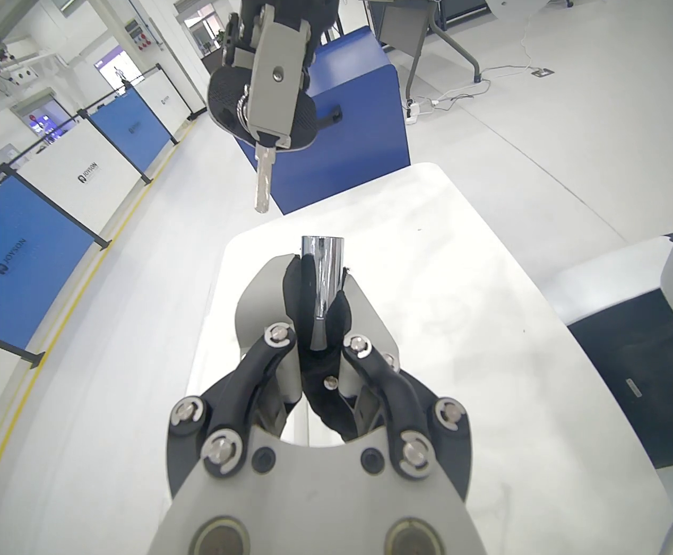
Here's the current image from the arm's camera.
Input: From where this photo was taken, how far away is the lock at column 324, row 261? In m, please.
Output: roughly 0.109 m
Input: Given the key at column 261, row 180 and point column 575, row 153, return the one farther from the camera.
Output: point column 575, row 153
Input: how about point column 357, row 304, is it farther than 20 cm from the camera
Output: no
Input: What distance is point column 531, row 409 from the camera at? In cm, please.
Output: roughly 28.2 cm
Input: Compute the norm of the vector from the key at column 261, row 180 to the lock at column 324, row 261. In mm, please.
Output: roughly 60 mm
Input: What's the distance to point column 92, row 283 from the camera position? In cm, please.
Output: roughly 234.3 cm
